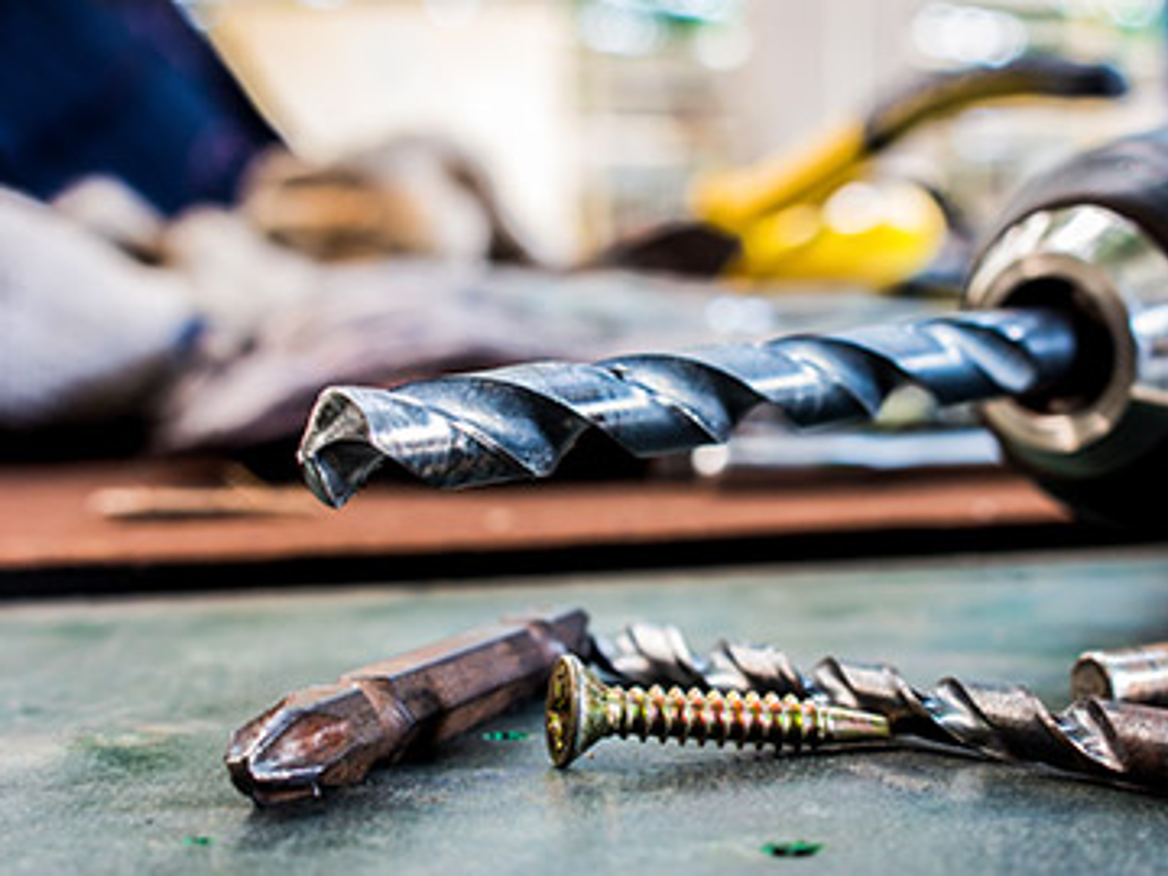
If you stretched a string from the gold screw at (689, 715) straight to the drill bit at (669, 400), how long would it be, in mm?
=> Around 27 mm.
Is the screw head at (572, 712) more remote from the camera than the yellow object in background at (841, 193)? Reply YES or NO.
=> NO
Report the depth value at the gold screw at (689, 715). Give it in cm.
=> Depth: 18.1 cm.
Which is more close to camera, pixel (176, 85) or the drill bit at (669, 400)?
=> The drill bit at (669, 400).
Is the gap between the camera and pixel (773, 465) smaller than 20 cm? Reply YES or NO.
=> NO
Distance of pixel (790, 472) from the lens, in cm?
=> About 34.7 cm.
